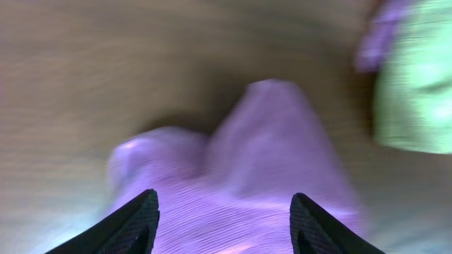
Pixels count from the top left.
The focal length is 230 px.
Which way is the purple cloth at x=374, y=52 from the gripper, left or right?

Right.

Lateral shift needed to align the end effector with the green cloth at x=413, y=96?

16.3 cm right.

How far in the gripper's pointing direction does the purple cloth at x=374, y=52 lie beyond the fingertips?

15.9 cm.

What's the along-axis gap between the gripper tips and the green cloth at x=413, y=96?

11.8 cm.

